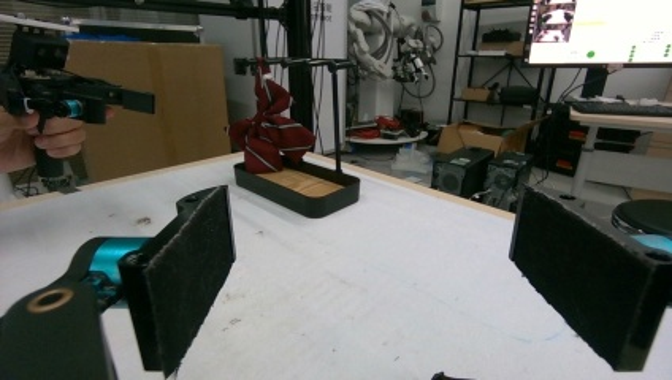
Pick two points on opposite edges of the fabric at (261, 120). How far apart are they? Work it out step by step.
True span ≈ 11.6 cm
Endpoints: (231, 138), (291, 103)
Span in the image = √((291 - 231)² + (138 - 103)²) = 69 px
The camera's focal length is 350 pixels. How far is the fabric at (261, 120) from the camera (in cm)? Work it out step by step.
Depth = focal length × true span / span in the image = 350 × 11.6 / 69 = 58.8 cm
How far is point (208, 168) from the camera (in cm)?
63.4
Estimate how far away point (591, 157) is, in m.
1.552
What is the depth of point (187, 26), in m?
1.990
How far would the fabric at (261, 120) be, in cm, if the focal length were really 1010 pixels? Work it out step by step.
Depth = focal length × true span / span in the image = 1010 × 11.6 / 69 = 169.8 cm
